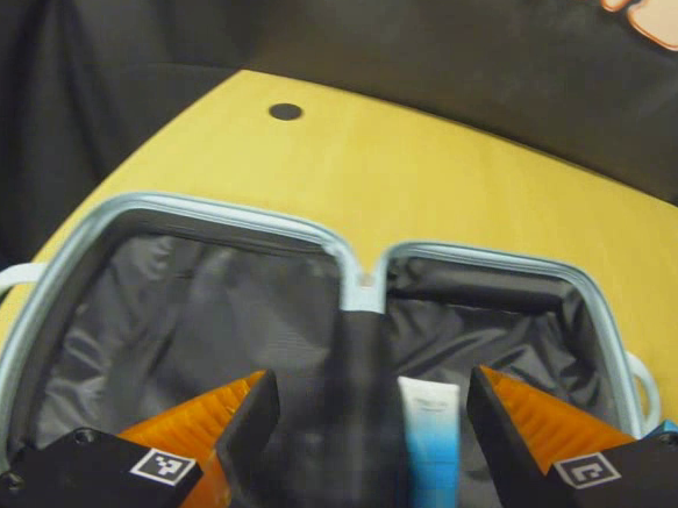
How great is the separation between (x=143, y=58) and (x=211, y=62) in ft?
0.472

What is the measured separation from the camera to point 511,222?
43.9 cm

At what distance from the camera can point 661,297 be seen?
0.394m

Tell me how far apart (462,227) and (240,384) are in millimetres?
349

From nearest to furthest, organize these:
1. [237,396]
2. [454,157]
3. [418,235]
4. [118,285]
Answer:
[237,396] → [118,285] → [418,235] → [454,157]

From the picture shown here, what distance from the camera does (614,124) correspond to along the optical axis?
500 mm

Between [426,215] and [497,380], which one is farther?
[426,215]

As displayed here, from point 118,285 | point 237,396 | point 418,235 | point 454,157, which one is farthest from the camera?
point 454,157

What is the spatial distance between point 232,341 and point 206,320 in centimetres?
2.6

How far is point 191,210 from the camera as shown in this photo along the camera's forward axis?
278mm

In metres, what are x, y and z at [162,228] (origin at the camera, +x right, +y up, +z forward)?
(-0.147, 0.021, 0.284)

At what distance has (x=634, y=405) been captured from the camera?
0.642ft

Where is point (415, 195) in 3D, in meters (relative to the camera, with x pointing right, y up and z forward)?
(0.092, 0.080, 0.438)

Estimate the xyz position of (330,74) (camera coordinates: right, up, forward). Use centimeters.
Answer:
(-2.1, 34.0, 56.0)

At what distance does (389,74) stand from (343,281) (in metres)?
0.456

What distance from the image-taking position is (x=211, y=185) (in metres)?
0.392

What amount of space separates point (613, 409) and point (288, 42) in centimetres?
68.7

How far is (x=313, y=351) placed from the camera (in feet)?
0.797

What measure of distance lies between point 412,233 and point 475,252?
0.119 metres

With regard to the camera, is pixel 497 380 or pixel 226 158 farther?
pixel 226 158

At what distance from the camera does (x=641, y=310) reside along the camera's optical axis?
371 millimetres

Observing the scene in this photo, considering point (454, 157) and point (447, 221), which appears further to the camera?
point (454, 157)

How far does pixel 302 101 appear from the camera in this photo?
0.546 meters
